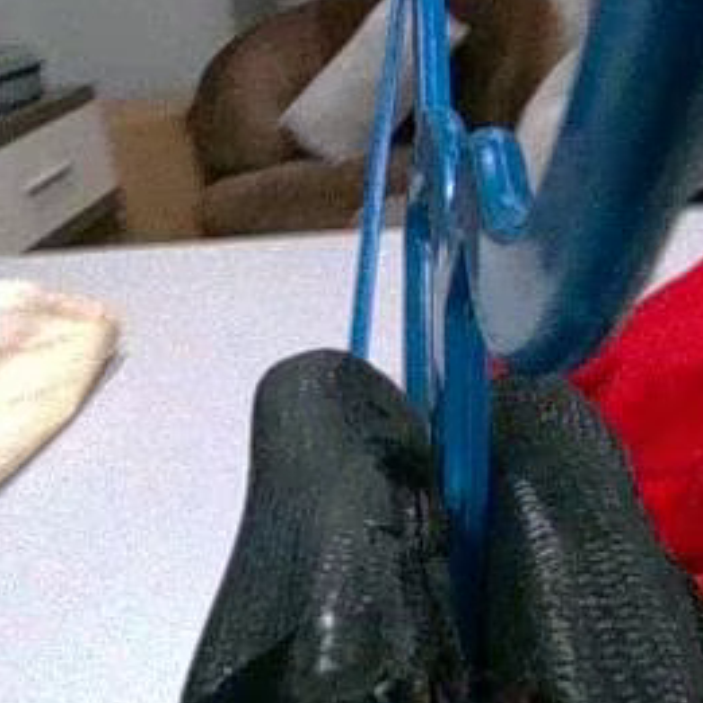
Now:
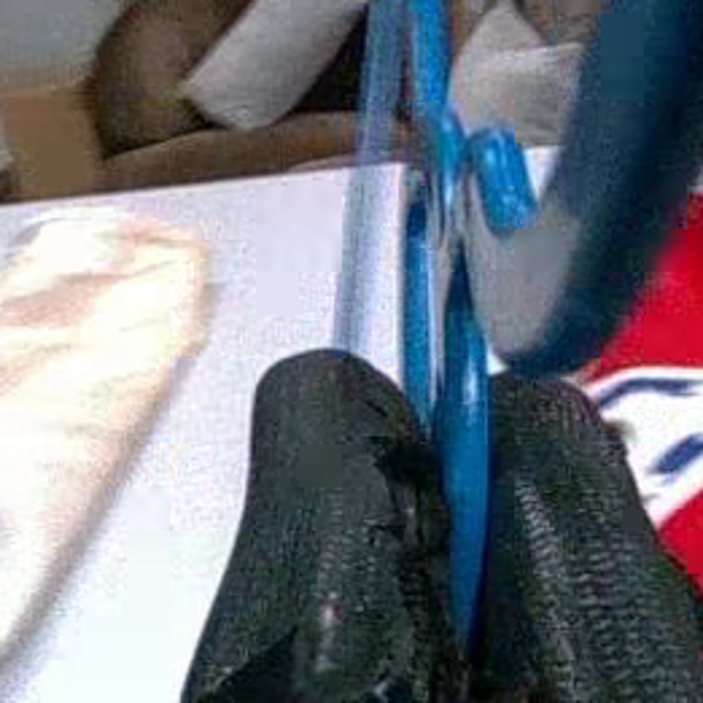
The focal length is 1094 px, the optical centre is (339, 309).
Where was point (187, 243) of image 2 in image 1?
[97, 318]
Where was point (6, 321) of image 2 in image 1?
out of view
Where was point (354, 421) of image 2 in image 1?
on the gripper
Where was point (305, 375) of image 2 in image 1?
on the gripper
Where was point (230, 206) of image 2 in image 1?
[184, 269]
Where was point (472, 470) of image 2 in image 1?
on the gripper
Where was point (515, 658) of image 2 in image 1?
on the gripper
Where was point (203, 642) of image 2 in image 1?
on the gripper
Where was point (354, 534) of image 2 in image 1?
on the gripper
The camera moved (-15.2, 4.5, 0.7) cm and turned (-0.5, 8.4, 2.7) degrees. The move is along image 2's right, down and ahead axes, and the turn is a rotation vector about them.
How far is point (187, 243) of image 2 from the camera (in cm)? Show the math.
Same point in image 1: (97, 318)
Lens distortion: small
Corrected for the turn = (97, 318) rotated by (0.5, -8.4, -2.7) degrees = (-78, 324)
Parallax in x = -78 - 187 = -265 px
Pixels from centre = -78 - 339 = -417 px
Depth = (focal length × move right - pixels from centre × move ahead) / parallax = (1094 × (-15.2) - (-417) × 0.7) / (-265) = (-16628.8 - (-291.9)) / (-265) = -16336.9 / (-265) = 61.6 cm
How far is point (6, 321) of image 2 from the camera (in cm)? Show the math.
Same point in image 1: out of view, so can't triangulate
Depth ≈ 53.1 cm
